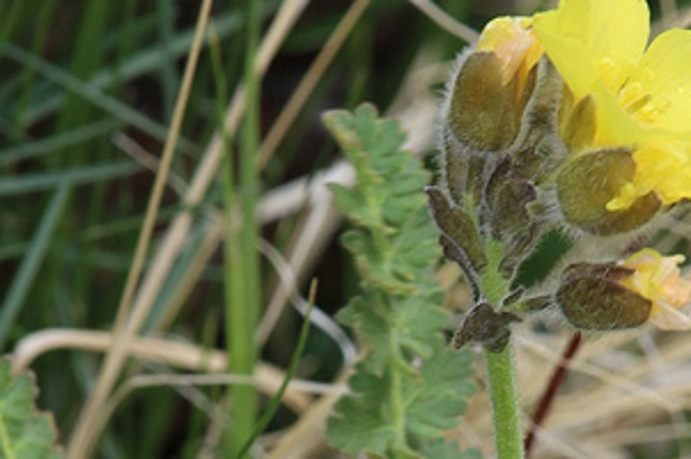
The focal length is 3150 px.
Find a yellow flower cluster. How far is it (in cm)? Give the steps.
Position in the image: (588, 161)
Opposite edges: (492, 340), (643, 1)
Apparent span = √((643 − 492)² + (340 − 1)²) = 371 px
True span ≈ 3.3 cm
Depth = focal length × true span / apparent span = 3150 × 3.3 / 371 = 28.0 cm
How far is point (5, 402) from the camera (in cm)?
31.6
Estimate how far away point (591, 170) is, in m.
0.27
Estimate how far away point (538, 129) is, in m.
0.28
